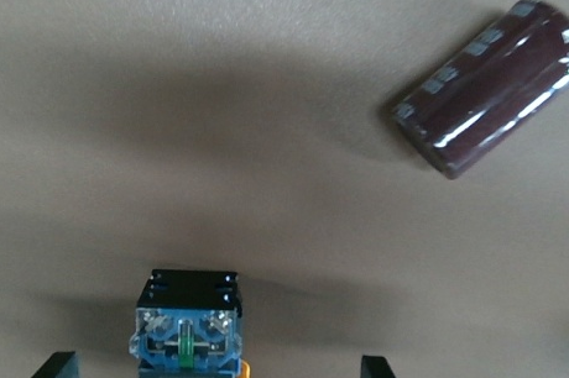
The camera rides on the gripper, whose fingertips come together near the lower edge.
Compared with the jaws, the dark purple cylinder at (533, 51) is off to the right.
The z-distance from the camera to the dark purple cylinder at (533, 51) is 0.14 metres.
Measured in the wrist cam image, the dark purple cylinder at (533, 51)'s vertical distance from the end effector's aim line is 0.10 metres up.
